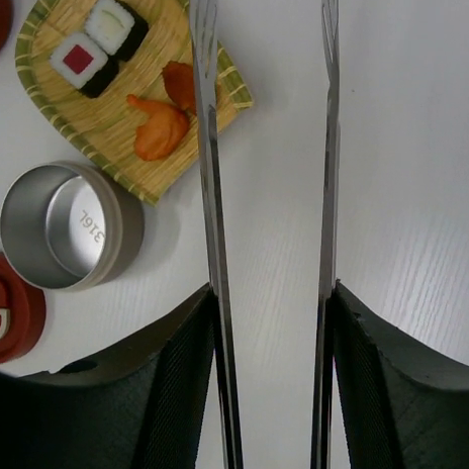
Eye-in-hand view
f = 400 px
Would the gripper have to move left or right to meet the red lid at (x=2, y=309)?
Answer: left
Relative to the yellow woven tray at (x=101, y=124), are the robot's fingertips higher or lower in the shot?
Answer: lower
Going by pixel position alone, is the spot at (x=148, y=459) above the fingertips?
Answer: no
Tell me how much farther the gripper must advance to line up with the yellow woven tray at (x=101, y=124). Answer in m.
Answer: about 0.232 meters
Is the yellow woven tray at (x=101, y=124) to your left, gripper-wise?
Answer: yes
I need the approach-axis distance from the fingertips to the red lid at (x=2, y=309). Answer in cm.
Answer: about 11.8 centimeters
